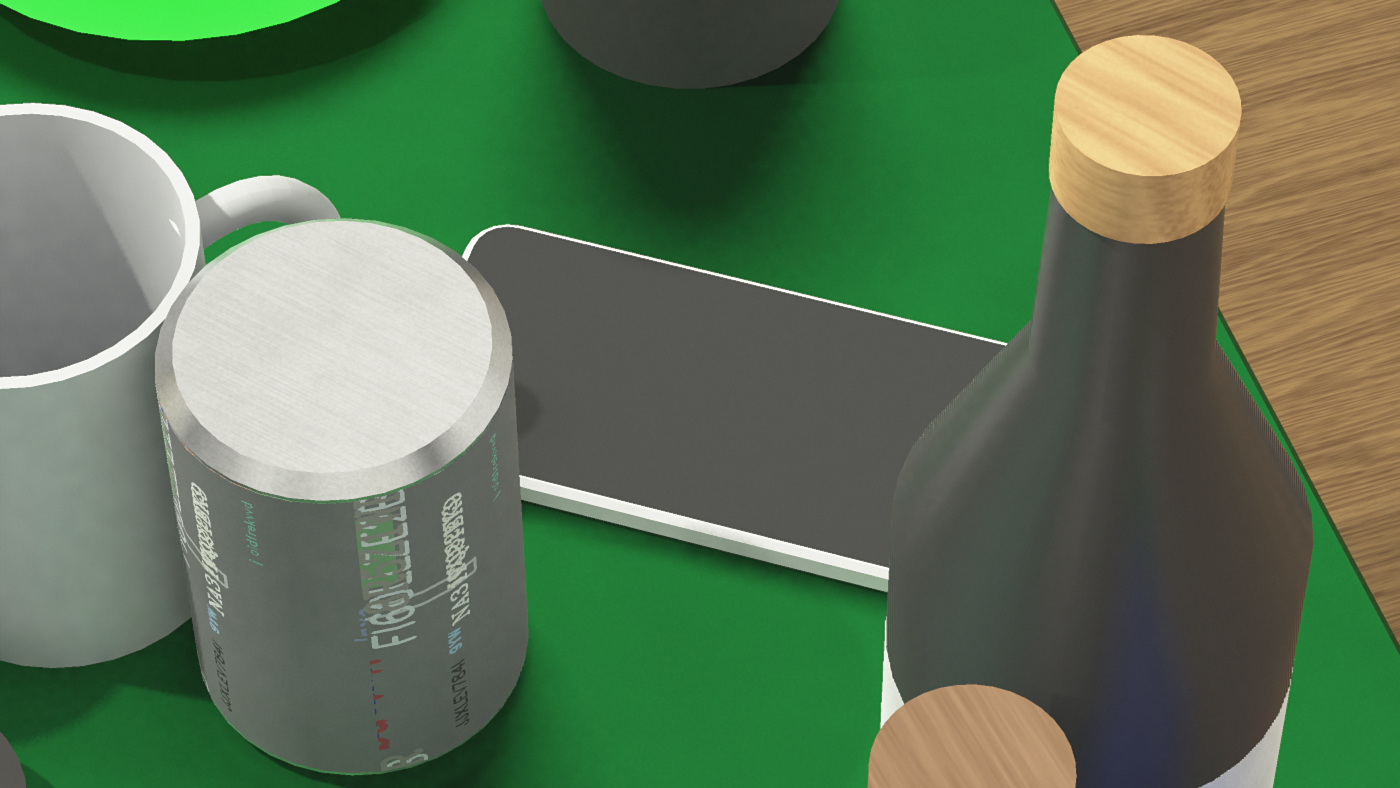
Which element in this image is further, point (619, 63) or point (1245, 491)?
point (619, 63)

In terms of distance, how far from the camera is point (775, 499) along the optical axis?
107.3 cm

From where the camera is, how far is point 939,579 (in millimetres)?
833

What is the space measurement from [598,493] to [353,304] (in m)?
0.116

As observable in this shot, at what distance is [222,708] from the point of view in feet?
3.411

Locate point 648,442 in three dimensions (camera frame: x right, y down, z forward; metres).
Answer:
(-0.012, 0.011, 1.083)

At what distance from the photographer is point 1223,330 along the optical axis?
3.652 ft

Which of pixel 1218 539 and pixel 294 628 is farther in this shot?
pixel 294 628

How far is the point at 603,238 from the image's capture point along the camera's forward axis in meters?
1.131

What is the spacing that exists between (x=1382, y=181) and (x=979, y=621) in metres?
1.228

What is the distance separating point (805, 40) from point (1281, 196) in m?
0.883

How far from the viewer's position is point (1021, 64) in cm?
116.4

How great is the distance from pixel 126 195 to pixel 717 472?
15.0cm

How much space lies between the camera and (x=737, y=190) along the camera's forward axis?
1.140 m

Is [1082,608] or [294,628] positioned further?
[294,628]

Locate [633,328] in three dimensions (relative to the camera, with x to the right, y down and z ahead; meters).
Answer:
(-0.016, -0.015, 1.103)

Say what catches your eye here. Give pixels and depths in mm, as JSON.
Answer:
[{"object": "mug", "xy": [100, 414], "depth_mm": 989}, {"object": "can", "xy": [347, 492], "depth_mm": 952}]

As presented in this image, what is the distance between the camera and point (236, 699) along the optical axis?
3.373ft
